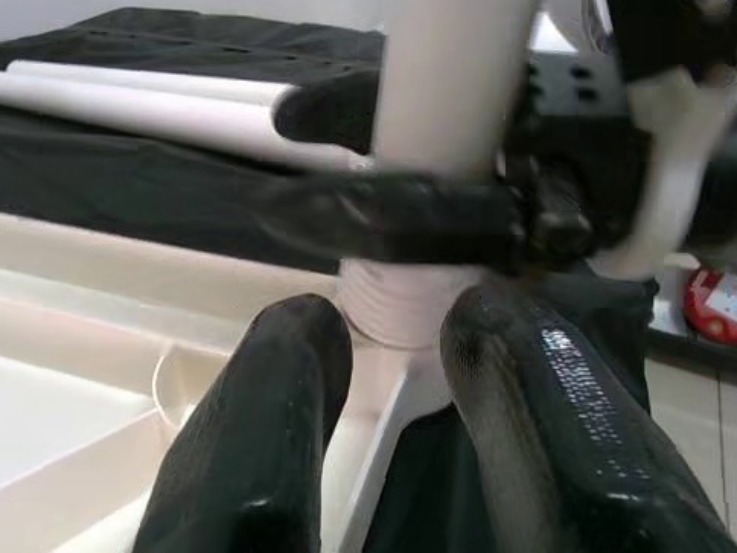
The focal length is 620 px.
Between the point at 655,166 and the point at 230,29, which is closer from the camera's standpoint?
the point at 655,166

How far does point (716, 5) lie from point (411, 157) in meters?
0.08

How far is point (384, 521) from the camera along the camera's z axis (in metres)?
0.21

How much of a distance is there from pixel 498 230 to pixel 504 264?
0.041ft

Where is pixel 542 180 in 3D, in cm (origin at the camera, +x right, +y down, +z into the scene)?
(4.7, -2.6, 16.9)

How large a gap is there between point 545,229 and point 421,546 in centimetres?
10.9

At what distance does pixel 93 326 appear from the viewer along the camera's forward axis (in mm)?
243

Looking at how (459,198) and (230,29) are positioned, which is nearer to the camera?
(459,198)

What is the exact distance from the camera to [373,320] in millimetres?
216

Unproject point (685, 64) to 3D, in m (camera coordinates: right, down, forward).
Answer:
(0.072, -0.048, 0.144)

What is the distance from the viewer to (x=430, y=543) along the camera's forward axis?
201 millimetres

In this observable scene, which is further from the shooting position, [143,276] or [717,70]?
[143,276]

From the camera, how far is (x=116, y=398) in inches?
9.51

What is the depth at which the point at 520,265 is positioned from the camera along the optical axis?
18.0 cm

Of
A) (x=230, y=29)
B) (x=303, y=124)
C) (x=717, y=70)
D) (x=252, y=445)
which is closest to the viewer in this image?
(x=252, y=445)

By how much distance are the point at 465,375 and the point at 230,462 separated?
0.129 ft

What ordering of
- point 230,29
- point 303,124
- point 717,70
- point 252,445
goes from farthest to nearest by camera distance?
point 230,29
point 303,124
point 717,70
point 252,445

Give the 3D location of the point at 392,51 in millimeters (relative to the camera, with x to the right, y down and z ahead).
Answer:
(6, -62, 171)

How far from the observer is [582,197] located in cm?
17.2

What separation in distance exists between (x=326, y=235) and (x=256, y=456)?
11.6cm

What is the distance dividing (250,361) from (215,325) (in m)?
0.20

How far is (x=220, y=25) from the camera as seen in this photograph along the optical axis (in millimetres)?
831

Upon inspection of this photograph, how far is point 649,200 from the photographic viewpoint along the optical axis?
0.563 feet
